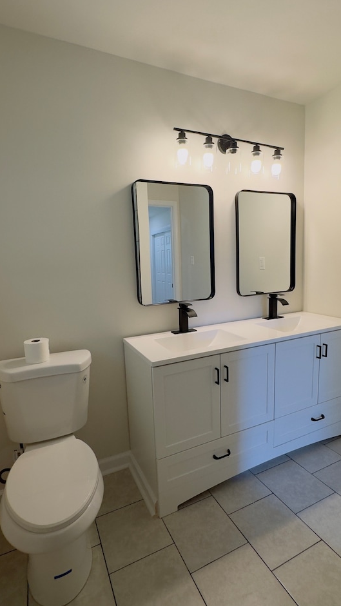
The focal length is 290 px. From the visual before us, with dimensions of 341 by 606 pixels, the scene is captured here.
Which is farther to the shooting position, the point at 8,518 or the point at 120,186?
the point at 120,186

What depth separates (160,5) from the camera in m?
1.34

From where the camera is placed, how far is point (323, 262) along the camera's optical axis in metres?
2.26

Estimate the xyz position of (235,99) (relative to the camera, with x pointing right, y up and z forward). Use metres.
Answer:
(0.45, 1.40, 1.99)

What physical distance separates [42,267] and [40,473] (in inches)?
38.6

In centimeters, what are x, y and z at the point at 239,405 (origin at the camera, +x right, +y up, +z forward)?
(39, -57, 165)

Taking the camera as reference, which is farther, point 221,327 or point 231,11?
point 221,327

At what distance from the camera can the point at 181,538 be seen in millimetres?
1408

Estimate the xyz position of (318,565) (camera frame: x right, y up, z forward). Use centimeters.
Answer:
(63, -111, 126)

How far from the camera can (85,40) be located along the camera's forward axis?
154 cm

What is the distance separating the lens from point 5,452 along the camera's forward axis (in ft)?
5.33

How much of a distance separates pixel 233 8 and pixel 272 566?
2.52 m

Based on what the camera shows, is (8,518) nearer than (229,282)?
Yes

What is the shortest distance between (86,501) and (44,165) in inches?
61.7

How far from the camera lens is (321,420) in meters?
2.00

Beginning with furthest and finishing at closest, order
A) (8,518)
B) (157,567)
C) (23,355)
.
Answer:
1. (23,355)
2. (157,567)
3. (8,518)

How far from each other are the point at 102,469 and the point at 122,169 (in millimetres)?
1839

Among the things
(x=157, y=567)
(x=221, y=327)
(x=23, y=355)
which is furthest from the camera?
(x=221, y=327)

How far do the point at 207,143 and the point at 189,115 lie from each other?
0.83 feet

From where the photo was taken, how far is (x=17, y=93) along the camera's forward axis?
1.47 metres

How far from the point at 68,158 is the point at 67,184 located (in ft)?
0.44

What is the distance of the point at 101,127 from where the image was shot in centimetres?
165

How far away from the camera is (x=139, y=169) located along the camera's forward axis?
5.78ft
